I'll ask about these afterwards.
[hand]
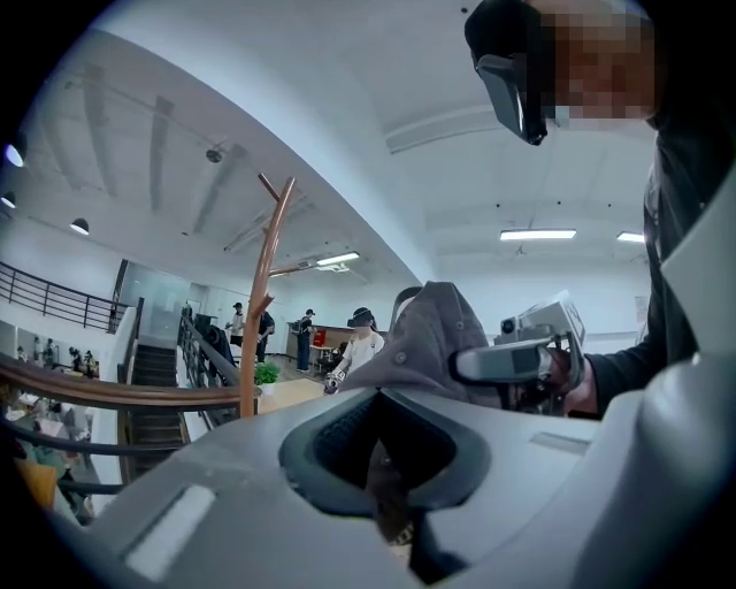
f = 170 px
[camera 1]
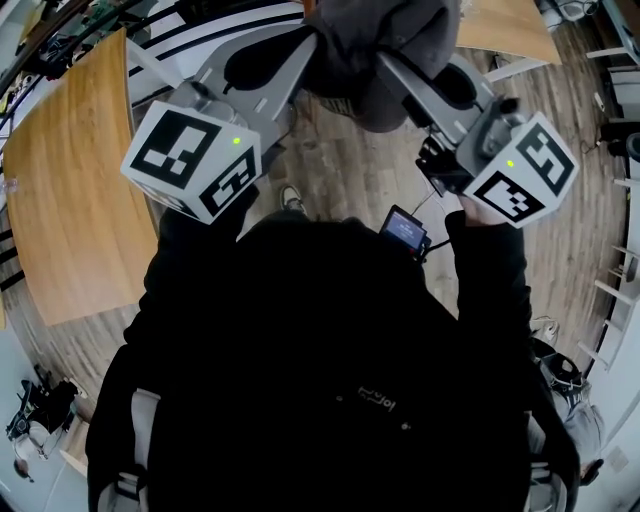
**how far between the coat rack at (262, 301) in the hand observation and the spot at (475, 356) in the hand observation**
approximately 0.48 m

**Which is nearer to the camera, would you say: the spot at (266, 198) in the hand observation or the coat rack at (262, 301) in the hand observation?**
the coat rack at (262, 301) in the hand observation

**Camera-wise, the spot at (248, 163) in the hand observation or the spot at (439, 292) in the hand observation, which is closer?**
the spot at (439, 292) in the hand observation

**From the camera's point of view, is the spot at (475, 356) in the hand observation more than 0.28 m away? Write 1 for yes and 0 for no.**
0

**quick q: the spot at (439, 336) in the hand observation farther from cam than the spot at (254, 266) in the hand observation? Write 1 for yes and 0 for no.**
0

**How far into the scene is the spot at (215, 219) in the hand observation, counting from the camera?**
approximately 3.24 m

